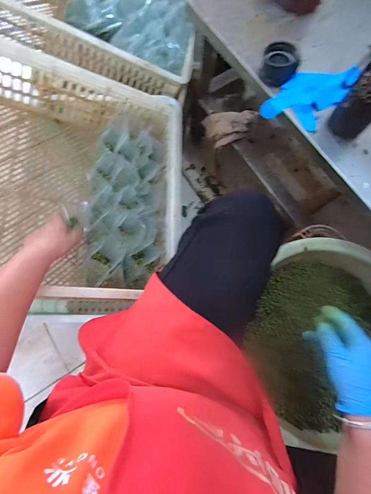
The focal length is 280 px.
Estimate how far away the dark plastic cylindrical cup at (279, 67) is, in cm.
48.8
